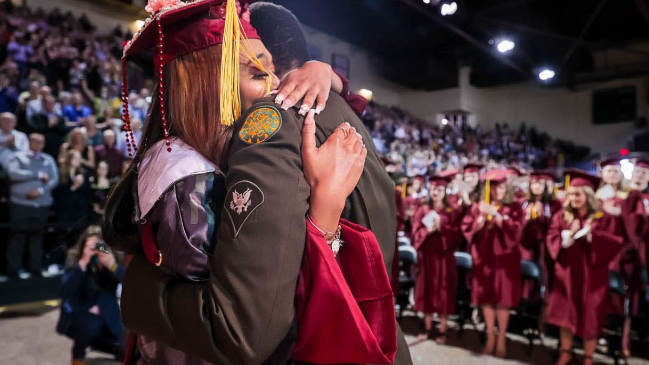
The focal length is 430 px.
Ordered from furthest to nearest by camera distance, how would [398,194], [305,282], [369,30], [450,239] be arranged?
1. [369,30]
2. [398,194]
3. [450,239]
4. [305,282]

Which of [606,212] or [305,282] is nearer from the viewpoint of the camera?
[305,282]

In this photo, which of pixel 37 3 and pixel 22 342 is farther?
pixel 37 3

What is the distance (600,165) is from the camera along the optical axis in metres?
5.27

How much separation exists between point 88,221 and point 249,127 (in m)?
4.68

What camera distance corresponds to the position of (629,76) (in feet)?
72.3

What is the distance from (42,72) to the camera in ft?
29.3

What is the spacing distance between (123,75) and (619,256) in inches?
210

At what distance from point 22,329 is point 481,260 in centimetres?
525

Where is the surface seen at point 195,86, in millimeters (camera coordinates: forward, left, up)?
(1005, 301, 222)

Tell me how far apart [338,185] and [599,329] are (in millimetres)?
4346

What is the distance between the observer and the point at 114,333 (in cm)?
390

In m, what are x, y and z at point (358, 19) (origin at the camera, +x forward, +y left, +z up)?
(16.34, -1.25, 6.07)

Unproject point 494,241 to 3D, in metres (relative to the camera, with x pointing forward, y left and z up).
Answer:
(4.92, -1.90, -0.67)

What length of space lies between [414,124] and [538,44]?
6569mm

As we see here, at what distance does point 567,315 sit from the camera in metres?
4.30

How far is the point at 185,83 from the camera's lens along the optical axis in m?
1.02

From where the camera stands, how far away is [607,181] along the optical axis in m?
5.04

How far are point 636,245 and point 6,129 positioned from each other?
28.2 ft

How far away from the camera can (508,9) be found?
1601 centimetres

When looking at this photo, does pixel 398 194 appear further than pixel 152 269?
Yes

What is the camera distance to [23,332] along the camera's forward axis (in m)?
4.71

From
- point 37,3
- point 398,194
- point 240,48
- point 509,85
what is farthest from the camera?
point 509,85
